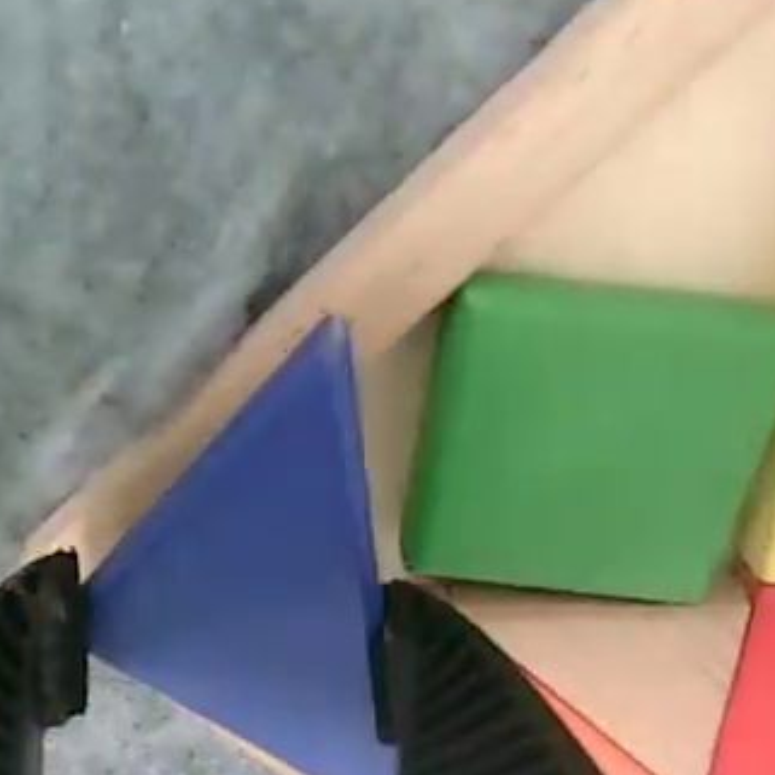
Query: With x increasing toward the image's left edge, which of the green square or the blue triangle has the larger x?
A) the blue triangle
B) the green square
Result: A
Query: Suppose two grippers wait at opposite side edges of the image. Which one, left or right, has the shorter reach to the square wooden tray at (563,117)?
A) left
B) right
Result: B
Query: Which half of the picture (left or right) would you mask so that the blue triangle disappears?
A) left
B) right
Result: A
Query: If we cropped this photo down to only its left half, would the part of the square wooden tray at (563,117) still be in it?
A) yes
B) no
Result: B
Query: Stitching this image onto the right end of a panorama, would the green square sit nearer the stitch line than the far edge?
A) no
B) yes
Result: A
